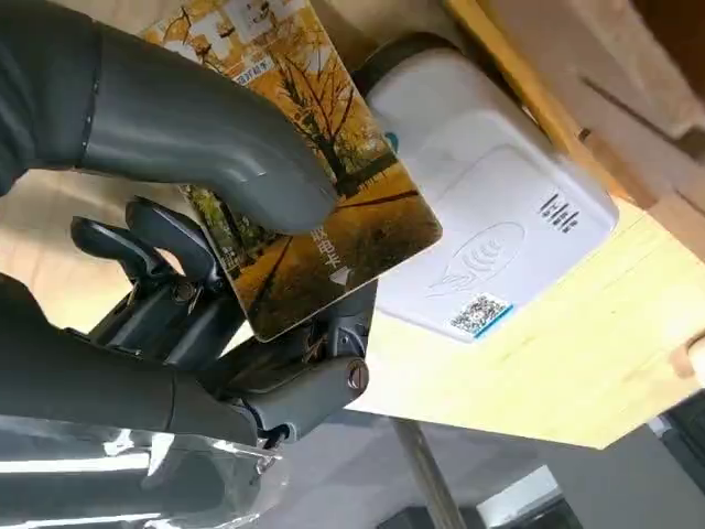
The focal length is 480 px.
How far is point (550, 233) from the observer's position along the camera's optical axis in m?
0.19

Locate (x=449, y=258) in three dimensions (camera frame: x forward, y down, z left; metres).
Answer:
(0.189, -0.002, -0.038)

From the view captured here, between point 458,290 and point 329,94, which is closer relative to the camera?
point 329,94

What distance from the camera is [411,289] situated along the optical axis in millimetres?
195

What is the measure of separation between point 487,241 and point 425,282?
0.03 m

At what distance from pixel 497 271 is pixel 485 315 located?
0.03 meters

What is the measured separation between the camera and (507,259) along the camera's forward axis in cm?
19.8

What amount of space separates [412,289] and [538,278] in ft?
0.19

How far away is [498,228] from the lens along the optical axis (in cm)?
18.5

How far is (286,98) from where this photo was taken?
12.4 centimetres

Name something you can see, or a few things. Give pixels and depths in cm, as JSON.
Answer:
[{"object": "white sensor", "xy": [503, 236], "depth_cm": 18.9}]

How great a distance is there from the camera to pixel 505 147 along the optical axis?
16.0 centimetres

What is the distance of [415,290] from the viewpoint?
7.74 inches

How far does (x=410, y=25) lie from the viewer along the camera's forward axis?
0.537 feet

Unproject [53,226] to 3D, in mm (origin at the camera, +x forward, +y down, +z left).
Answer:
(164, -14, 108)

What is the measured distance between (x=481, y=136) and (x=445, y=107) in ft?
0.06
